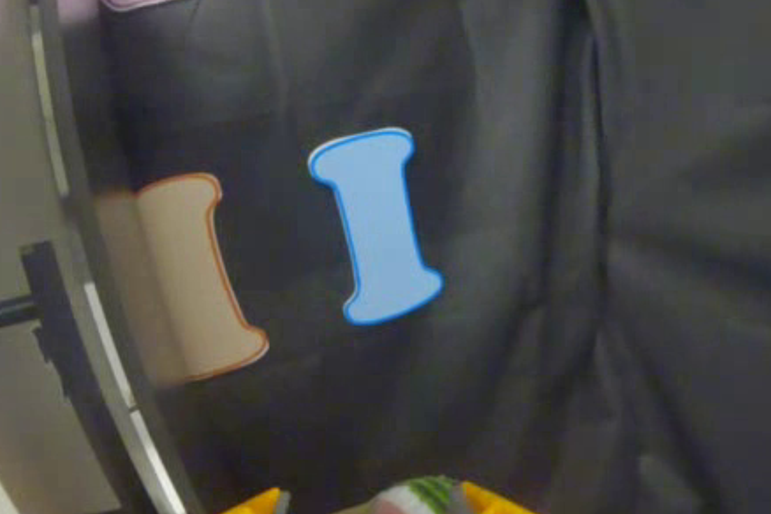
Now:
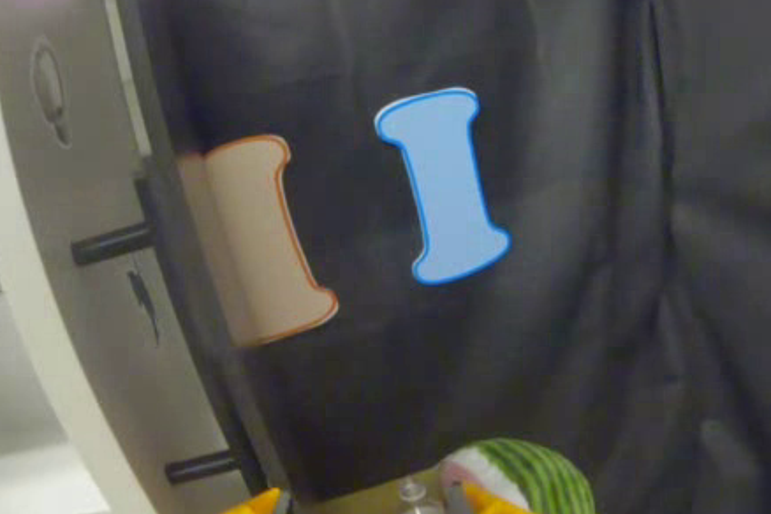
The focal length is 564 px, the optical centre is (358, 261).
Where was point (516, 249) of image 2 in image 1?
[449, 289]
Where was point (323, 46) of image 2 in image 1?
[259, 82]
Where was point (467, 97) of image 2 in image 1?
[402, 137]
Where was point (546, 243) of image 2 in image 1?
[480, 284]
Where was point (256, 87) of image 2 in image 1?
[191, 123]
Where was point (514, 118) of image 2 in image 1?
[450, 159]
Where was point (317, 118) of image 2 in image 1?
[251, 157]
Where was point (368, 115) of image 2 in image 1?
[302, 154]
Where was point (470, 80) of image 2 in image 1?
[407, 119]
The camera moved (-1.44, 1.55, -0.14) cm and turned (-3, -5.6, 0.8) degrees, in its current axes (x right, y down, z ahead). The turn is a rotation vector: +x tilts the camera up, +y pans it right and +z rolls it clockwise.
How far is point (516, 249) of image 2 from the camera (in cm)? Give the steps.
Match in image 1: (449, 289)
Lens distortion: small
With the camera's turn undone = (449, 289) rotated by (3, 5.6, -0.8) degrees = (507, 258)
Shift in x = 507 - 516 = -9 px, too small to triangulate
Estimated depth ≈ 59.3 cm
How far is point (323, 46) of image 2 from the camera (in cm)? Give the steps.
Match in image 1: (259, 82)
Lens distortion: too large to triangulate
Estimated depth ≈ 54.6 cm
